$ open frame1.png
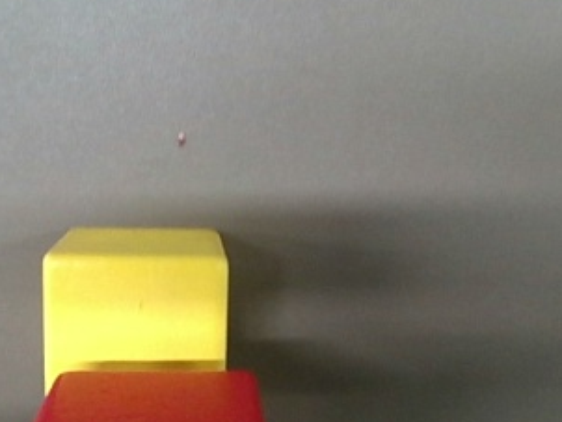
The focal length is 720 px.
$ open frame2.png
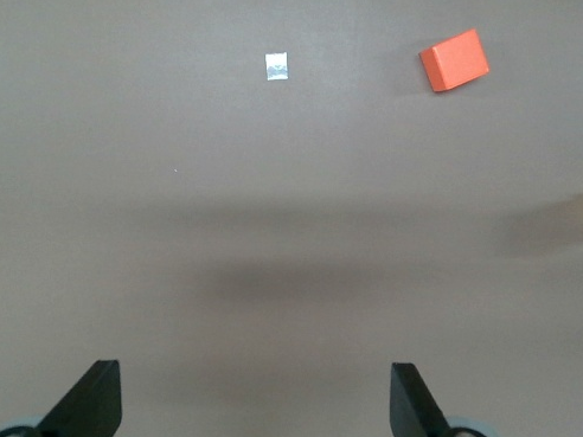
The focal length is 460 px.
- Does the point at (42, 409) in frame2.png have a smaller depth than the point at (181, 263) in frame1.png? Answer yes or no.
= No.
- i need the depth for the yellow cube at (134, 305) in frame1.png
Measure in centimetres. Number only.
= 18.1
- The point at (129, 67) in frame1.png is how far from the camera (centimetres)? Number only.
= 21.9
